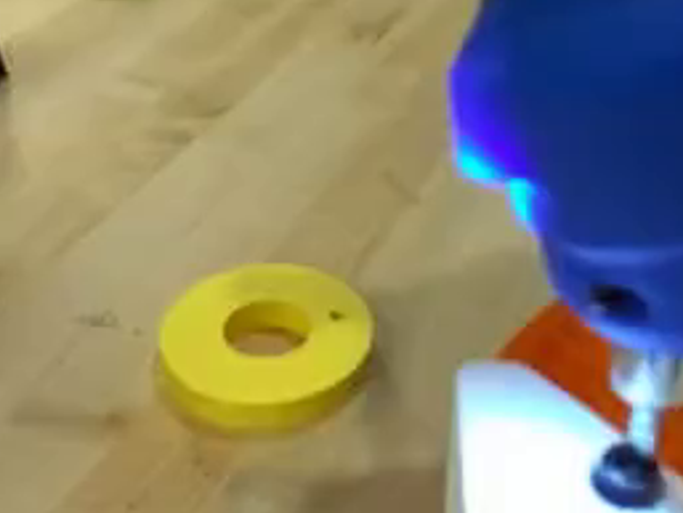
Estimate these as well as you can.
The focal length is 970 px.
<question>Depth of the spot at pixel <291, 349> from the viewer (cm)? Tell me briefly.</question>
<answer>The spot at pixel <291, 349> is at a depth of 41.8 centimetres.</answer>
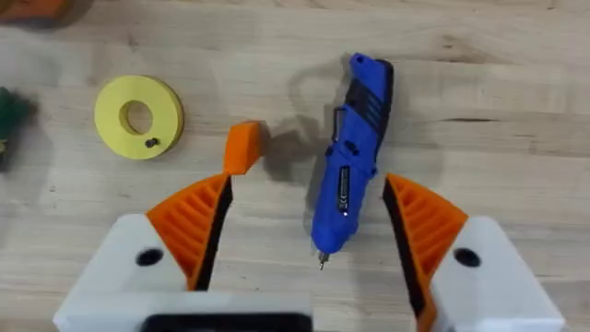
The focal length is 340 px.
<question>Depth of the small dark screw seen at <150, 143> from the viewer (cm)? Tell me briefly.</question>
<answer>The small dark screw seen at <150, 143> is at a depth of 35.4 centimetres.</answer>
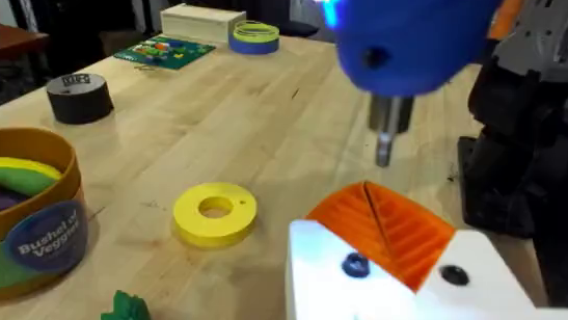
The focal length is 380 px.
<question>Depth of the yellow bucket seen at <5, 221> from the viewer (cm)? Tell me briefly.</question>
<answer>The yellow bucket seen at <5, 221> is at a depth of 26.4 centimetres.</answer>
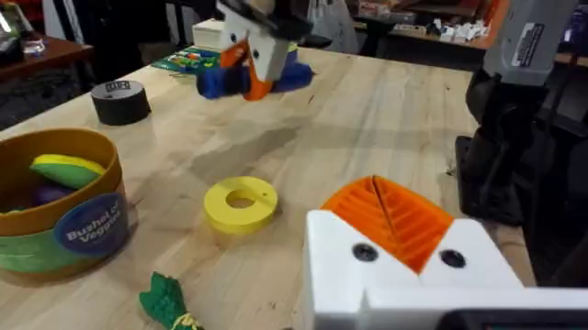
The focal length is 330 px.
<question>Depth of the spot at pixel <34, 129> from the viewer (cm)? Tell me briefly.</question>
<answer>The spot at pixel <34, 129> is at a depth of 55.3 centimetres.</answer>
